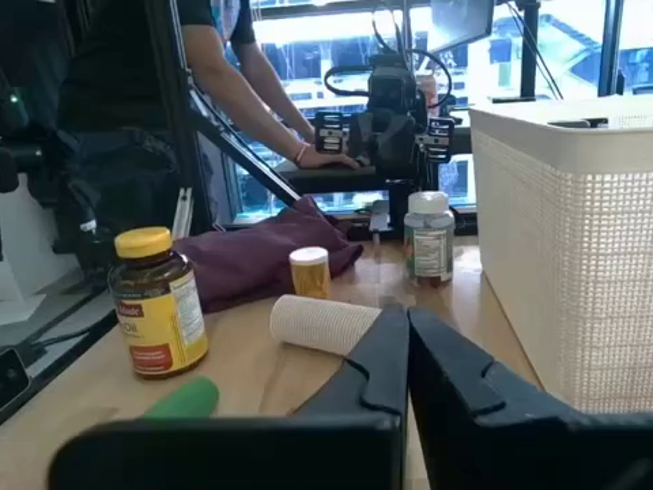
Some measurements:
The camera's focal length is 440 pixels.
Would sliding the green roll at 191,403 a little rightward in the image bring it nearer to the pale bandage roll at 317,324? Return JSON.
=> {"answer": "yes"}
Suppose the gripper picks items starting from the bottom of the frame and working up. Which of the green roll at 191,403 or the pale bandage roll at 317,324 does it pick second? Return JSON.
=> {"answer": "the pale bandage roll"}
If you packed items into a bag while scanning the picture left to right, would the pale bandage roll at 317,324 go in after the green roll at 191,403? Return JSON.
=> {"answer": "yes"}
